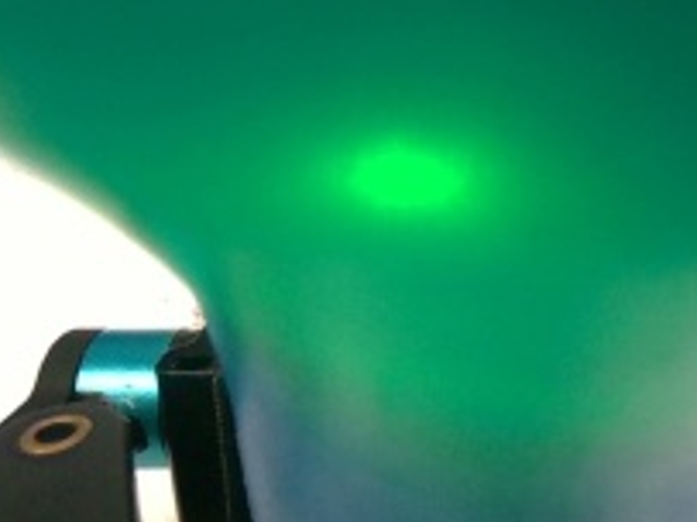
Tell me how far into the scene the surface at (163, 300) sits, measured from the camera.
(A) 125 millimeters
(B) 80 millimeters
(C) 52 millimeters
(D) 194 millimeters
D

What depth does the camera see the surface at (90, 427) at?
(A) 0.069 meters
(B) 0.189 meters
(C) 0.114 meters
A

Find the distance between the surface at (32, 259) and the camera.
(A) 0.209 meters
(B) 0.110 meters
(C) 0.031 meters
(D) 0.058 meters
A

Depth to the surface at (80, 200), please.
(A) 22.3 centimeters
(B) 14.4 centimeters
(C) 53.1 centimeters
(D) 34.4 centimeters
A

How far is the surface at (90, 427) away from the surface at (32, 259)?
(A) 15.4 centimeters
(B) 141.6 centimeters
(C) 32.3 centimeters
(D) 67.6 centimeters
A

